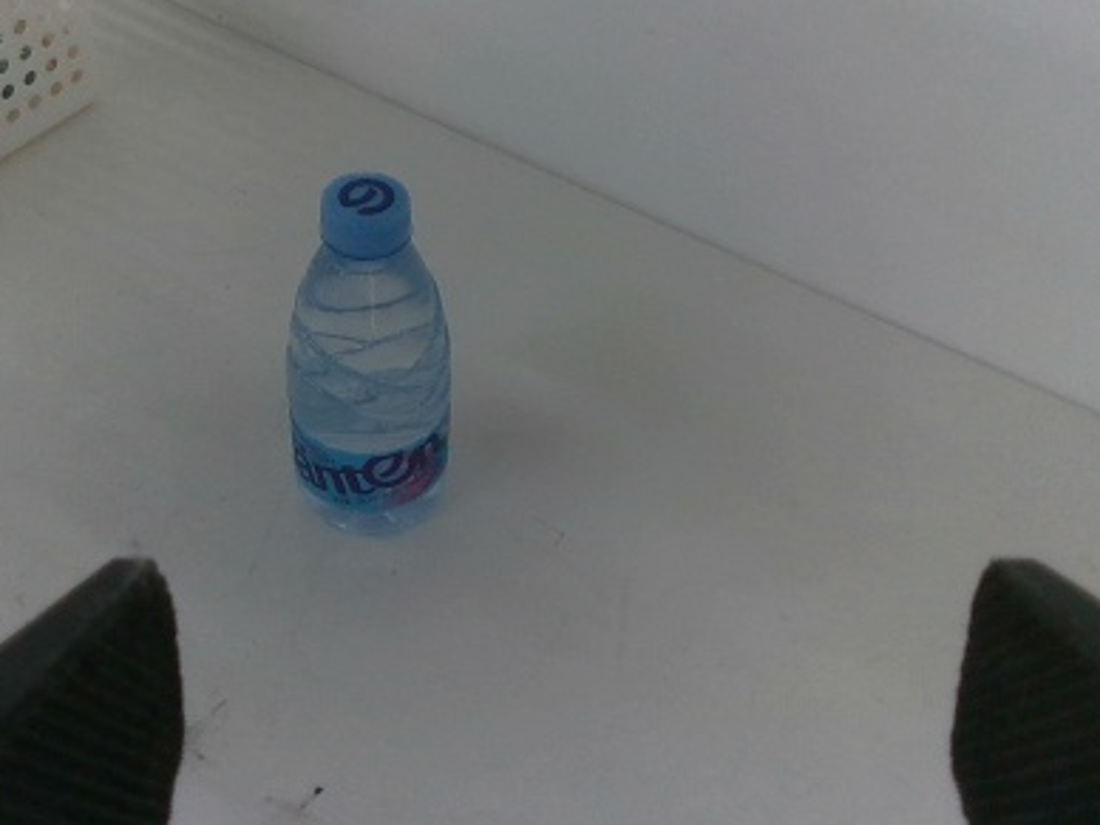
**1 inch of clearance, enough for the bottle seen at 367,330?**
no

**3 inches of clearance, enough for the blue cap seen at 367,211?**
yes

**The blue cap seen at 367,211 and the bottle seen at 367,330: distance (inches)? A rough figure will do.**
2 inches

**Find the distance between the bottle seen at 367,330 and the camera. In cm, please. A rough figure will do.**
46 centimetres

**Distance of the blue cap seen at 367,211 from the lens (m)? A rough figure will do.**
0.44 metres

